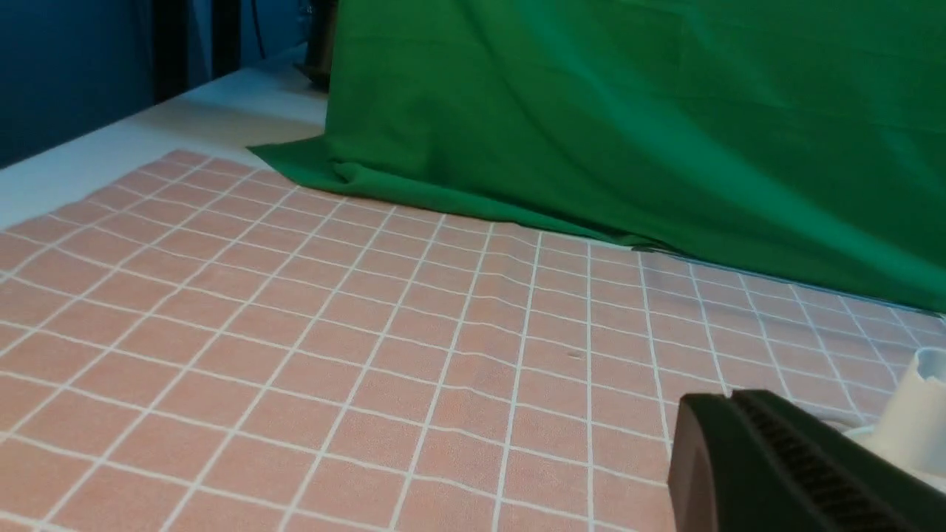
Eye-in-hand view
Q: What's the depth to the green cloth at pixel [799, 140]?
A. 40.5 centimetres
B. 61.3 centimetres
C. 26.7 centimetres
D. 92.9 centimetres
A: B
